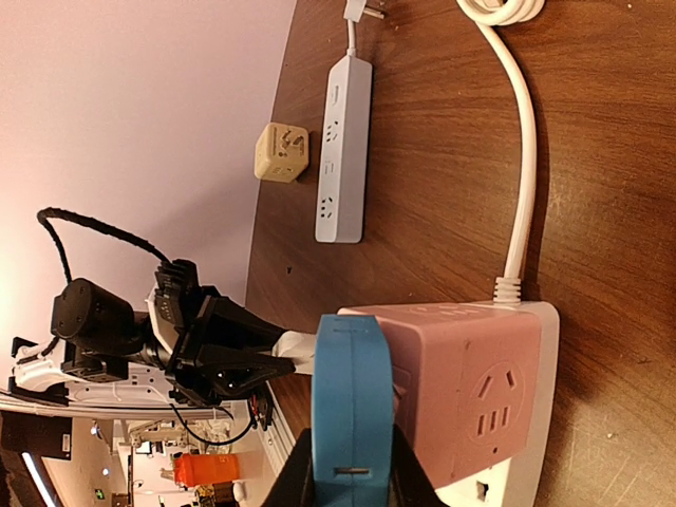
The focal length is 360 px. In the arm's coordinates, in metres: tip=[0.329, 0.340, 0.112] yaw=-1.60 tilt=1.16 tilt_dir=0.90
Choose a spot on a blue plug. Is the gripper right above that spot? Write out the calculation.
Blue plug: at (352, 401)
Where the gripper would land: (533, 388)
Error right in the picture: about 0.020 m, ignoring height (the point only appears left of the landing spot because of the viewpoint)
Error up in the picture: about 0.018 m, ignoring height (the point only appears below the landing spot because of the viewpoint)
Picture right, in the arm's axes = (cos(yaw), sin(yaw)) = (cos(-1.60), sin(-1.60)) = (-0.029, -1.000)
Picture up, in the arm's axes = (-sin(yaw), cos(yaw)) = (1.000, -0.029)
Move = error right * picture right + error up * picture up = 0.020 * (-0.029, -1.000) + 0.018 * (1.000, -0.029) = (0.017, -0.021) m
Goal = tip + move = (0.329, 0.340) + (0.017, -0.021) = (0.346, 0.319) m
Length of the move = sqrt(0.017^2 + (-0.021)^2) = 0.027 m
Lined up (within 0.02 m)? 0.027 >= 0.02, so no
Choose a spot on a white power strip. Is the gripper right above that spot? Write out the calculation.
White power strip: at (528, 465)
Where the gripper would land: (533, 388)
Error right in the picture: about 0.000 m
Error up in the picture: about -0.038 m
Picture right, in the arm's axes = (cos(yaw), sin(yaw)) = (cos(-1.60), sin(-1.60)) = (-0.029, -1.000)
Picture up, in the arm's axes = (-sin(yaw), cos(yaw)) = (1.000, -0.029)
Move = error right * picture right + error up * picture up = 0.000 * (-0.029, -1.000) + (-0.038) * (1.000, -0.029) = (-0.038, 0.001) m
Goal = tip + move = (0.329, 0.340) + (-0.038, 0.001) = (0.291, 0.341) m
Length of the move = sqrt((-0.038)^2 + 0.001^2) = 0.038 m
Lined up (within 0.02 m)? 0.038 >= 0.02, so no
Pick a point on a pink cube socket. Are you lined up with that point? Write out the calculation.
Pink cube socket: at (470, 391)
Where the gripper would land: (533, 388)
Error right in the picture: about 0.007 m, ignoring height (the point only appears left of the landing spot because of the viewpoint)
Error up in the picture: about 0.010 m
Picture right, in the arm's axes = (cos(yaw), sin(yaw)) = (cos(-1.60), sin(-1.60)) = (-0.029, -1.000)
Picture up, in the arm's axes = (-sin(yaw), cos(yaw)) = (1.000, -0.029)
Move = error right * picture right + error up * picture up = 0.007 * (-0.029, -1.000) + 0.010 * (1.000, -0.029) = (0.010, -0.007) m
Goal = tip + move = (0.329, 0.340) + (0.010, -0.007) = (0.339, 0.333) m
Length of the move = sqrt(0.010^2 + (-0.007)^2) = 0.012 m
Lined up (within 0.02 m)? 0.012 < 0.02, so yes
